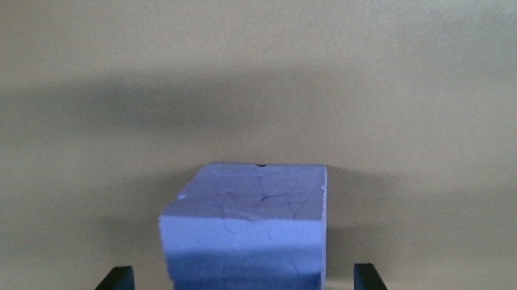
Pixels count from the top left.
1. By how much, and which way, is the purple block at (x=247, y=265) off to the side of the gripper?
right by 0.2 centimetres
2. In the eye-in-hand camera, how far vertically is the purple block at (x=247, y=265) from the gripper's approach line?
up by 1.4 centimetres
